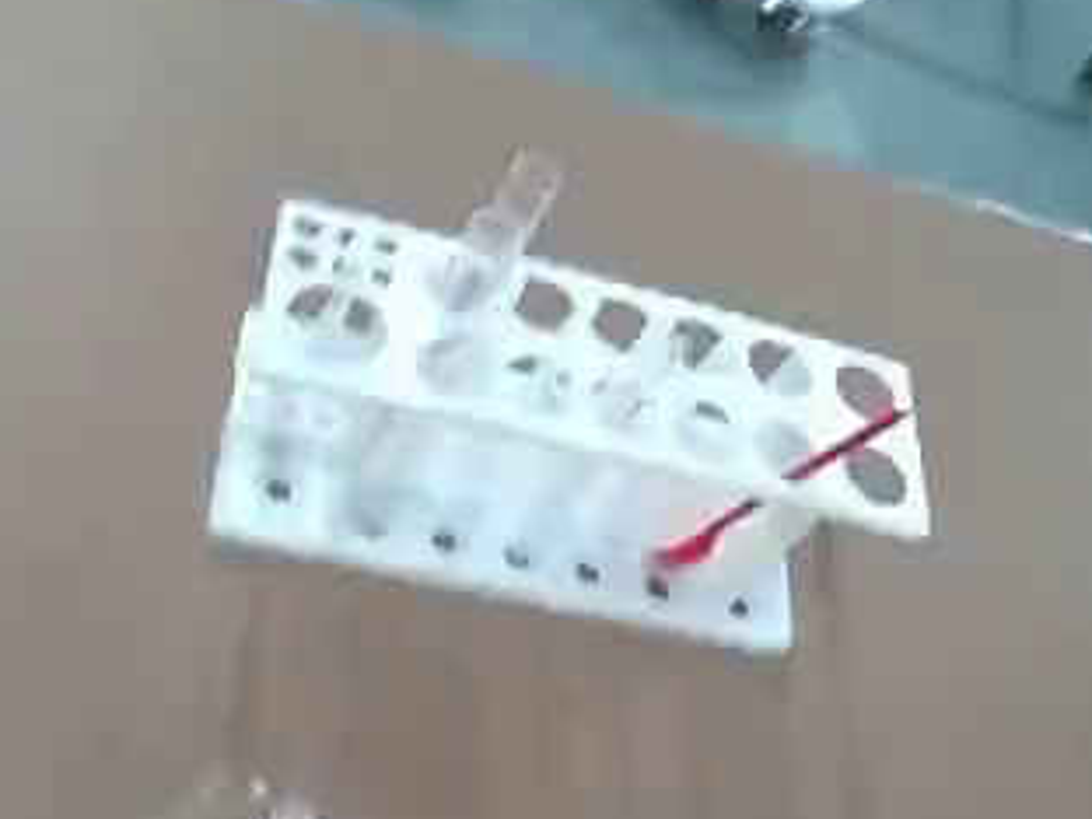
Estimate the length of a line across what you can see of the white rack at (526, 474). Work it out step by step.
True size: about 22.1 cm
Opposite edges: (237, 363), (928, 526)
Size in the image = sqrt((928 - 237)^2 + (526 - 363)^2) = 710 px
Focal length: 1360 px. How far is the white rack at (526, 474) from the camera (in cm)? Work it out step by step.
Depth = focal length * true size / size in the image = 1360 * 22.1 / 710 = 42.3 cm
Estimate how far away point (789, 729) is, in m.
0.490
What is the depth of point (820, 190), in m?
0.657
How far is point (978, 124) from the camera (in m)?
2.079
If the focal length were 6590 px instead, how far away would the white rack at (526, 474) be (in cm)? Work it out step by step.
Depth = focal length * true size / size in the image = 6590 * 22.1 / 710 = 205.1 cm
